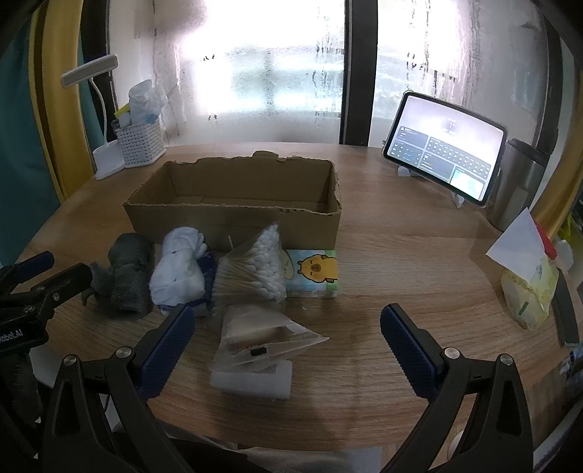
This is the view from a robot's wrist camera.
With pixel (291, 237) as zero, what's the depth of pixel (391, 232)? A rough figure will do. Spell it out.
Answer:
six centimetres
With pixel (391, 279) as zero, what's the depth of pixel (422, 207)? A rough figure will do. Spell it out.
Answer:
ten centimetres
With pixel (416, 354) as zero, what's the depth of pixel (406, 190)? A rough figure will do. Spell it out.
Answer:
thirty centimetres
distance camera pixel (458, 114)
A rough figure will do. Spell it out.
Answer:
thirty-one centimetres
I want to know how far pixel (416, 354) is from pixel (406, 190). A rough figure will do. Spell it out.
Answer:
thirty-seven centimetres
